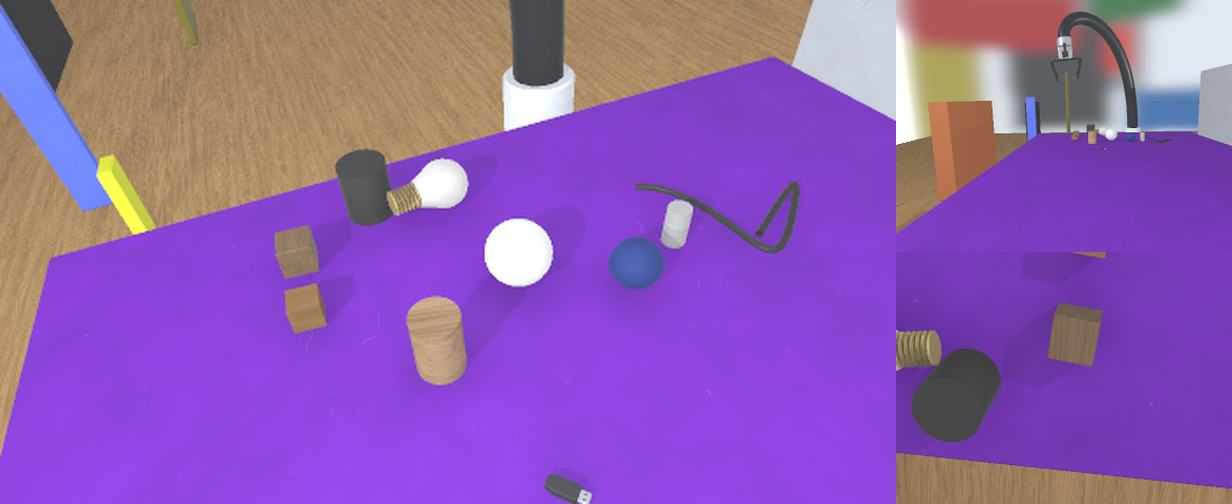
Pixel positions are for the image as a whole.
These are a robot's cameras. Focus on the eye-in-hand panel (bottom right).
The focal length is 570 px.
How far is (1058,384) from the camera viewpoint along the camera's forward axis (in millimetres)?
438

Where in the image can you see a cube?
[1075,334]

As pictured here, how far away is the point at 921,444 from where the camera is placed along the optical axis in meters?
0.473

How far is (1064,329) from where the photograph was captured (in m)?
0.387

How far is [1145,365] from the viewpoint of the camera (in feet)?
1.390

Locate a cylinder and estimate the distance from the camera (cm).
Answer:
(956, 395), 38.7 cm

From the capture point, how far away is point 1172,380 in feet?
1.395

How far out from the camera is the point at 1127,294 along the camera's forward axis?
1.330 ft
